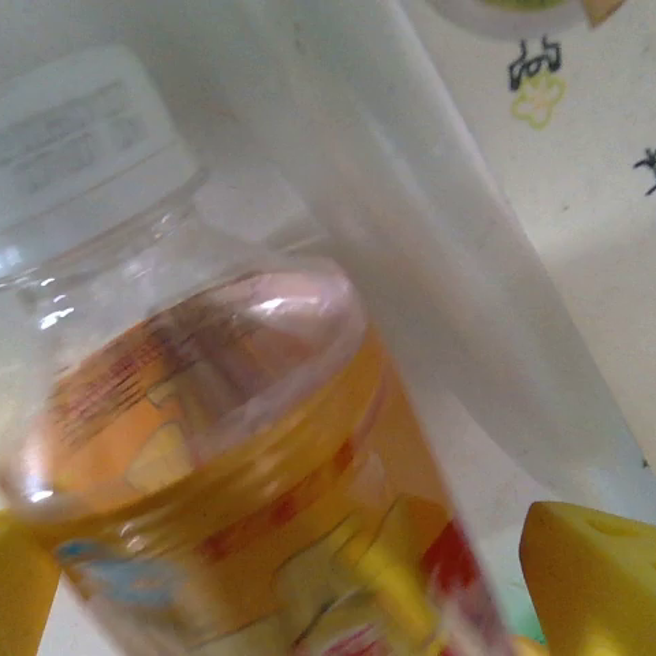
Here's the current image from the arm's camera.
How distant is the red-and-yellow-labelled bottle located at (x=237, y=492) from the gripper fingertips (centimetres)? 4.2
